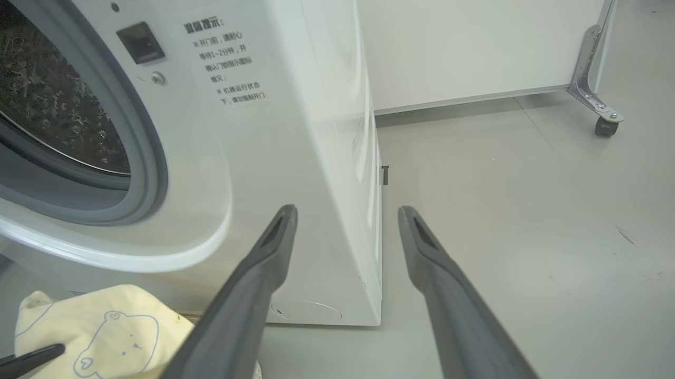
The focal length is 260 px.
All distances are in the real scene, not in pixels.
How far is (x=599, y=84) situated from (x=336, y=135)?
0.96m

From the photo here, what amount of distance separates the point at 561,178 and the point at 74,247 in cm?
88.5

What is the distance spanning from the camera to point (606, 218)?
46.0 cm

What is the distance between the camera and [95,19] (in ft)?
0.47

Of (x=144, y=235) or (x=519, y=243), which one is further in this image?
(x=519, y=243)

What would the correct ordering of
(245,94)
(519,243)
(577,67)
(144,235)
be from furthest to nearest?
(577,67) → (519,243) → (144,235) → (245,94)

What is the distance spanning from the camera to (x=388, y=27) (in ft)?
2.07

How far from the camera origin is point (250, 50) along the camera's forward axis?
133mm

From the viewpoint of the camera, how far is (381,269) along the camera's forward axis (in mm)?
460

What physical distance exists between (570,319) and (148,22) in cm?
58.3

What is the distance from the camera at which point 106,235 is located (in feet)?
1.04

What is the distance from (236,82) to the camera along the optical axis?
14.5 cm

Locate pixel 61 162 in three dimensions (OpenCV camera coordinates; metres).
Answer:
(-0.361, -0.033, 0.332)

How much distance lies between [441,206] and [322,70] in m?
0.48

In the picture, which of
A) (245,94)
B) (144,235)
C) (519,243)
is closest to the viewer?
(245,94)

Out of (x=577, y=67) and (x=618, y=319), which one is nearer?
(x=618, y=319)

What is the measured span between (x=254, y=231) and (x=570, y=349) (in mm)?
453

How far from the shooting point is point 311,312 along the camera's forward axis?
1.245 ft

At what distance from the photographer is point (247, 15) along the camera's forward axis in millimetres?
122

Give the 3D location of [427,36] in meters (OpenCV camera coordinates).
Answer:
(0.234, -0.377, 0.638)

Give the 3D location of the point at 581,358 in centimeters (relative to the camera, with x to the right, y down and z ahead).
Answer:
(33.5, 23.3, 32.7)

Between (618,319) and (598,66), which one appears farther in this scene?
(598,66)

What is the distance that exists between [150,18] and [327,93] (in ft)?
0.38
